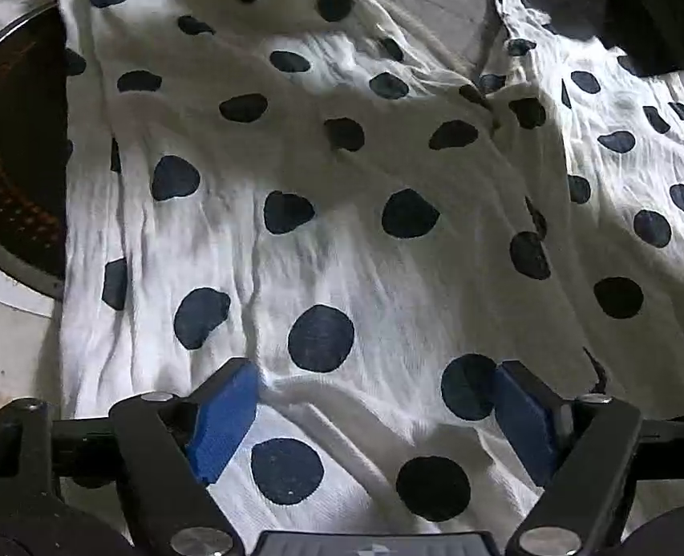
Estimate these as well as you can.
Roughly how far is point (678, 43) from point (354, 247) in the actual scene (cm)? roughly 14.2 cm
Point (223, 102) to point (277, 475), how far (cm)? roughly 15.1 cm
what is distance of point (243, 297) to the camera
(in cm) roughly 18.2 cm
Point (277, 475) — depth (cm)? roughly 15.2 cm
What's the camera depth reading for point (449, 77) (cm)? roughly 27.4 cm
